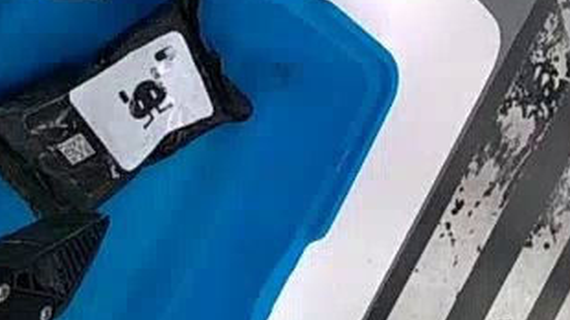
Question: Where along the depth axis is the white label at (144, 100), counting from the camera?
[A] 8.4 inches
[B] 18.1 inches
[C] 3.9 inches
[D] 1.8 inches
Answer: [A]

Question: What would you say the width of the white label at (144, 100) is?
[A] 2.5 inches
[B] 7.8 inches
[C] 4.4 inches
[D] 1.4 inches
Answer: [A]

